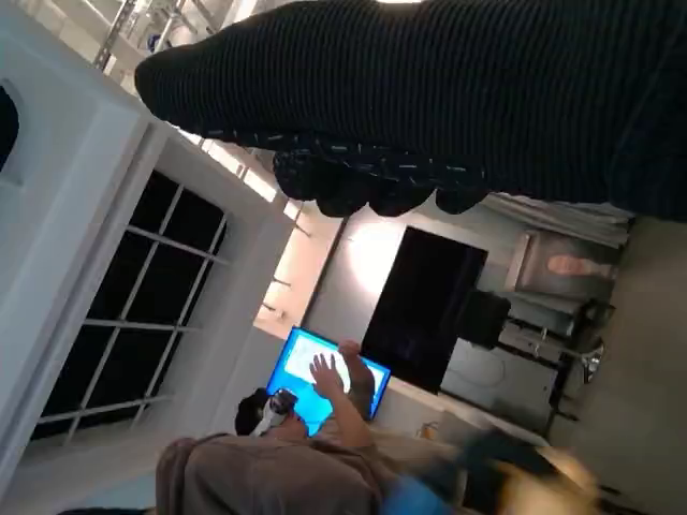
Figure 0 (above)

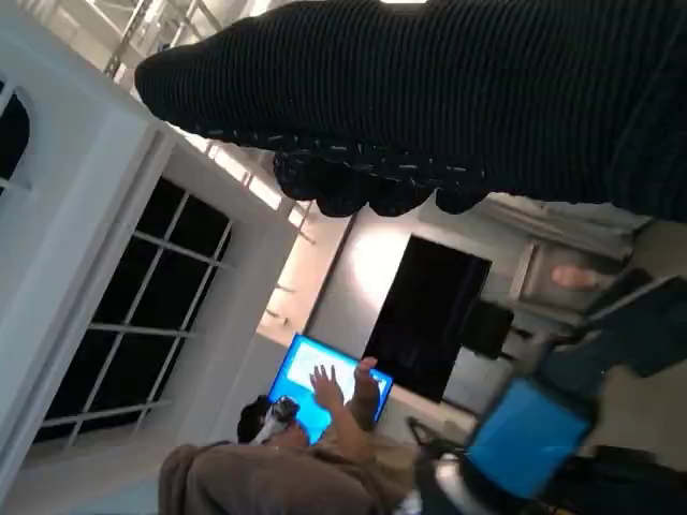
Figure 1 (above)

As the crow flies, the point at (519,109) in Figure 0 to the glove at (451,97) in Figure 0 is 0.010 meters.
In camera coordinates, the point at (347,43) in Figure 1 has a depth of 0.074 meters.
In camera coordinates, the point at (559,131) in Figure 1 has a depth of 0.069 meters.
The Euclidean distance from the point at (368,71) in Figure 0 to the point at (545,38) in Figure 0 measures 0.025 meters.
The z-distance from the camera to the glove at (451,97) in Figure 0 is 0.065 meters.
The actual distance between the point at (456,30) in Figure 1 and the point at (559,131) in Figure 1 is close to 0.024 meters.
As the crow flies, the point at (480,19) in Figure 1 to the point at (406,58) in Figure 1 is 0.013 meters.
